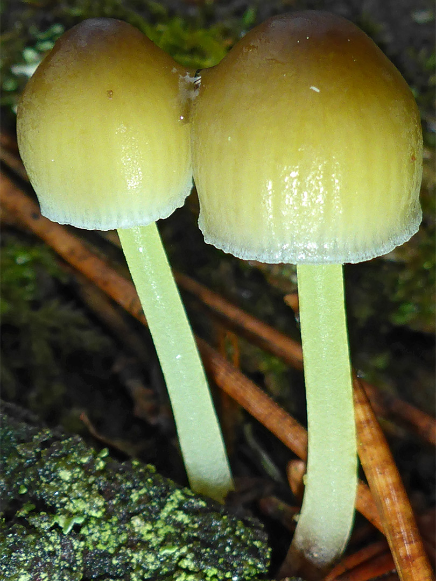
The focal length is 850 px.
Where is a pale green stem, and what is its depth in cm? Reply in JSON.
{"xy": [327, 418], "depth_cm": 4.5}
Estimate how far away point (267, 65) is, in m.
0.04
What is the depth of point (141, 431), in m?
0.06
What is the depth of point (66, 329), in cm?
6.0
